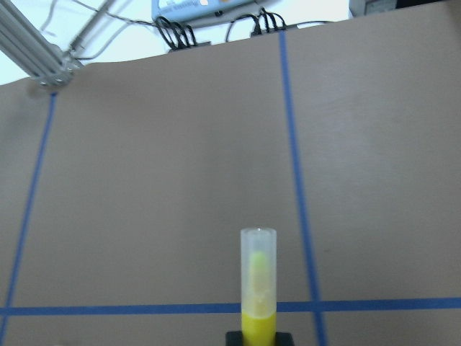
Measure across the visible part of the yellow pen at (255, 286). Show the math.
True size ≈ 1.5 cm
Opposite edges: (241, 286), (275, 286)
Size in the image = 275 − 241 = 34 px
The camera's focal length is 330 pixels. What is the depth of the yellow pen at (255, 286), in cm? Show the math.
Depth = focal length × true size ÷ size in the image = 330 × 1.5 ÷ 34 = 14.6 cm
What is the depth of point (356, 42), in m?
0.46
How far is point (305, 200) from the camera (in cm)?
38.8
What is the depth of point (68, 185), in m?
0.47
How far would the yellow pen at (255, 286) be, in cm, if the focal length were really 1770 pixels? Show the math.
Depth = focal length × true size ÷ size in the image = 1770 × 1.5 ÷ 34 = 78.1 cm
